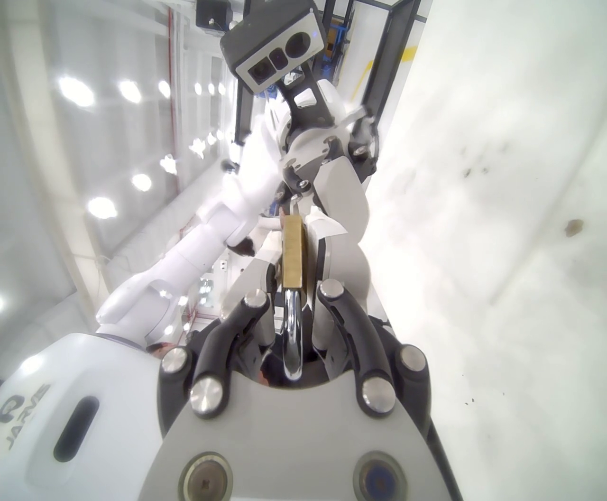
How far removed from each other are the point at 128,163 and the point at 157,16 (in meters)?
2.525

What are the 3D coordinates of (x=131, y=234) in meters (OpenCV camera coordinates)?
(-3.252, -0.105, 4.258)

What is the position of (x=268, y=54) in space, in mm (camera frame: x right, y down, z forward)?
(-22, -124, 148)

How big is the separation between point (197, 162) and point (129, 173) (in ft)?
6.122

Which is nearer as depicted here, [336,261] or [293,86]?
[336,261]

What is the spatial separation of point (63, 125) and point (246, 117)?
326.2cm

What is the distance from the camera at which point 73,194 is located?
9.317 ft

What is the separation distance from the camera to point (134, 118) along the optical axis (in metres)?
3.724

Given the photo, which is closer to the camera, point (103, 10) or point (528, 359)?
point (528, 359)

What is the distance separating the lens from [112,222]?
12.462 feet

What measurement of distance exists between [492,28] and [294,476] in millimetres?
427

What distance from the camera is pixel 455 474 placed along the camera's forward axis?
20.1 cm

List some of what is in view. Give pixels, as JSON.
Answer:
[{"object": "steel shackle", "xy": [292, 328]}]

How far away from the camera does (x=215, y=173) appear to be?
5849 mm

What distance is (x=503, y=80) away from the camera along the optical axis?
22.3 cm

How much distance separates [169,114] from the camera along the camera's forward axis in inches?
174.82

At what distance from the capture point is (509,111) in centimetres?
21.5

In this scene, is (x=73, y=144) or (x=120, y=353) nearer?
(x=120, y=353)
